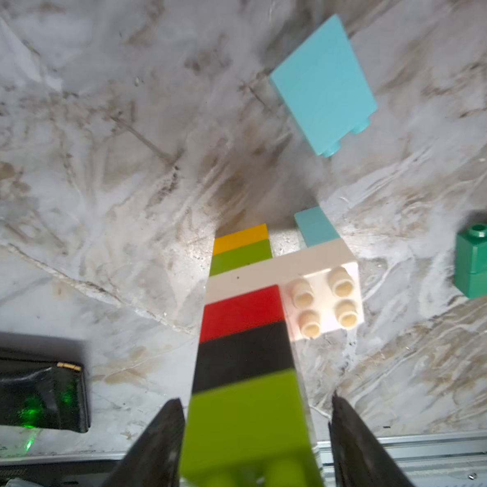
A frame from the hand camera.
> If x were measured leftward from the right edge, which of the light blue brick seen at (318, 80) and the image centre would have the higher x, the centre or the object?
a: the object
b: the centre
b
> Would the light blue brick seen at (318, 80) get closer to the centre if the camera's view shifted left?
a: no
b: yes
a
